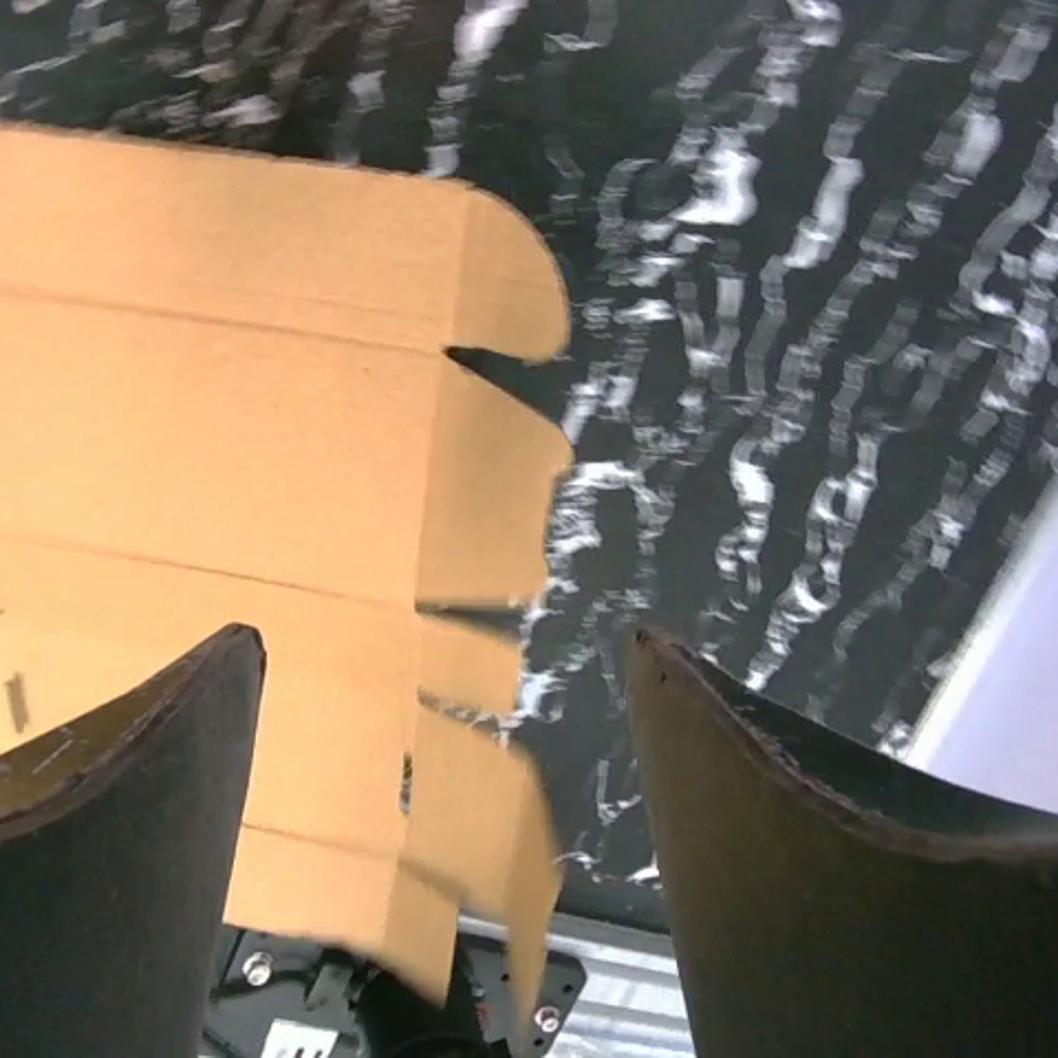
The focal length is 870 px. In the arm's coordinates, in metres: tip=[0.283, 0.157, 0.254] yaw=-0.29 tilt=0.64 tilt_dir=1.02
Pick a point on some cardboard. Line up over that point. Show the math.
Cardboard: at (327, 463)
Going straight down, the gripper lands at: (349, 446)
Offset right in the picture ~ -0.009 m
Offset up in the picture ~ -0.008 m
Picture right, in the arm's axes = (cos(yaw), sin(yaw)) = (cos(-0.29), sin(-0.29)) = (0.958, -0.286)
Picture up, in the arm's axes = (-sin(yaw), cos(yaw)) = (0.286, 0.958)
Move = offset right * picture right + offset up * picture up = -0.009 * (0.958, -0.286) + (-0.008) * (0.286, 0.958) = (-0.011, -0.005) m
New position = tip + move = (0.283, 0.157) + (-0.011, -0.005) = (0.272, 0.152) m
Length of the move = sqrt((-0.011)**2 + (-0.005)**2) = 0.012 m
Lined up before the move (within 0.02 m)? 0.012 < 0.02, so yes
